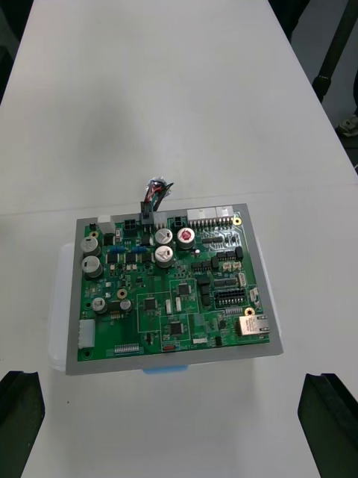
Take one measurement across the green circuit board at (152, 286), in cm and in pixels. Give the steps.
Real size ≈ 17.0 cm
Opposite edges: (81, 293), (254, 276)
Size in the image = √((254 − 81)² + (293 − 276)²) = 174 px
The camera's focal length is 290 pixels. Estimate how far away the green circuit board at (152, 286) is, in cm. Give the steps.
Distance = focal length × real size ÷ size in the image = 290 × 17.0 ÷ 174 = 28.3 cm
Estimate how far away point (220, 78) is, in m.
0.685
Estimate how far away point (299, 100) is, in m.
0.635
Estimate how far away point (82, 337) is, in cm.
26.2
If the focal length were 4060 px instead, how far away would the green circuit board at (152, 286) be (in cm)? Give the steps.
Distance = focal length × real size ÷ size in the image = 4060 × 17.0 ÷ 174 = 396.7 cm
